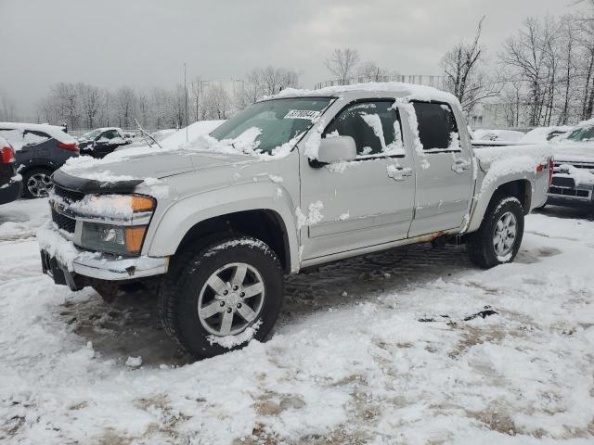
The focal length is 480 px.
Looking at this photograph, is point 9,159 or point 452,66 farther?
point 452,66

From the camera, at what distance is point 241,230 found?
3541mm

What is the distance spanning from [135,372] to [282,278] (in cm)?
114

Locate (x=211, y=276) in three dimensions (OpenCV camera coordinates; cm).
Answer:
(-54, 34, 304)

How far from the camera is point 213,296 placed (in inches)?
125

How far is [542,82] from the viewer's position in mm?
42656

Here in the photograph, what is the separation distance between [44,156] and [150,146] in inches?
252

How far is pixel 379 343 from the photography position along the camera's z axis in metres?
3.41

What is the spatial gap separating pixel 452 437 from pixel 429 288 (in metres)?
2.33

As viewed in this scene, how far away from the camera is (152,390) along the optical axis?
9.25ft

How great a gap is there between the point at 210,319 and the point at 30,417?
1.14m

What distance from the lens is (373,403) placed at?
106 inches

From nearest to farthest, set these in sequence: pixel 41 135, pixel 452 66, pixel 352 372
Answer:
1. pixel 352 372
2. pixel 41 135
3. pixel 452 66

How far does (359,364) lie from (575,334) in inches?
69.5

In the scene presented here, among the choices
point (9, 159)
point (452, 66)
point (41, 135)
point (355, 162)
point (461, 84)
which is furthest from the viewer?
point (452, 66)

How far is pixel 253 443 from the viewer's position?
2367 millimetres

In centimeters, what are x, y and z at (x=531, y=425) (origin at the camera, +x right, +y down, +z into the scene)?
(122, 106, 251)

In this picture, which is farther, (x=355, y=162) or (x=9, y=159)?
(x=9, y=159)

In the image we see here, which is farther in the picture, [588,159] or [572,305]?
[588,159]

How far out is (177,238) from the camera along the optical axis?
112 inches

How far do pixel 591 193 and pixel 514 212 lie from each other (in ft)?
11.3

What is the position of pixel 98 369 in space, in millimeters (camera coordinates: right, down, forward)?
(-1282, 952, 3105)

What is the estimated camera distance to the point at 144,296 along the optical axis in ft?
14.3
